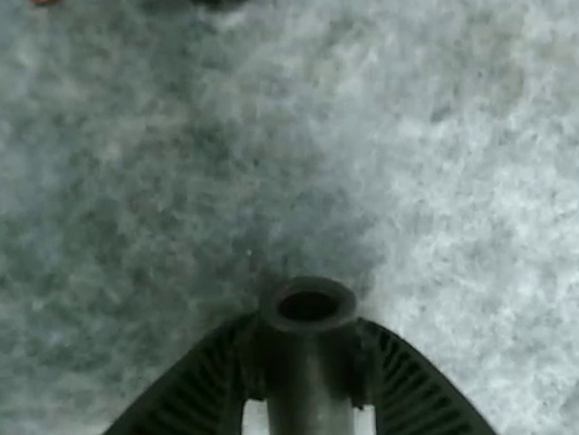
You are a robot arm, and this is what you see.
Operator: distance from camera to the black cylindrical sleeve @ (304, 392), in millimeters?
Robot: 104mm
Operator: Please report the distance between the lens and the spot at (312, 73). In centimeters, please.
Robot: 13.7cm
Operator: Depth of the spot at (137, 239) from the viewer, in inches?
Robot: 5.2in
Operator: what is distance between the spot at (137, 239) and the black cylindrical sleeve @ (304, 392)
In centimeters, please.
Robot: 5.4cm
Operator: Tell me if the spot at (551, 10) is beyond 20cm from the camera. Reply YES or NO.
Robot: NO
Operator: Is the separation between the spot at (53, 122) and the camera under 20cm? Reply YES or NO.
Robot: YES
